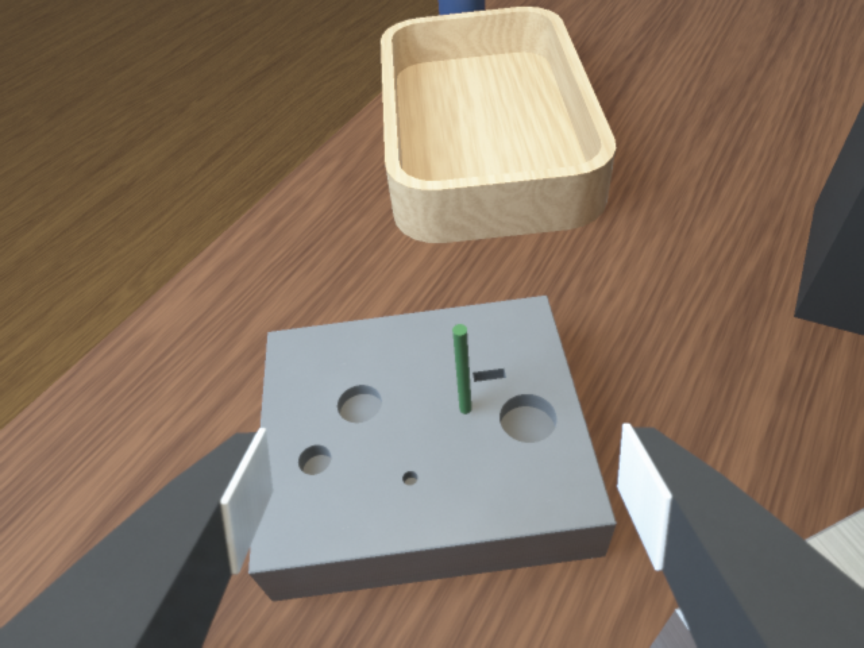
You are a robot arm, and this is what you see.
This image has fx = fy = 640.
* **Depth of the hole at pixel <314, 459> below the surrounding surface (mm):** 8 millimeters
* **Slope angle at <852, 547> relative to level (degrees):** 0°
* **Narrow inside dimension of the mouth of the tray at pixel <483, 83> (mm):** 112 millimeters
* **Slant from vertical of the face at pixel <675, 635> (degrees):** 0°
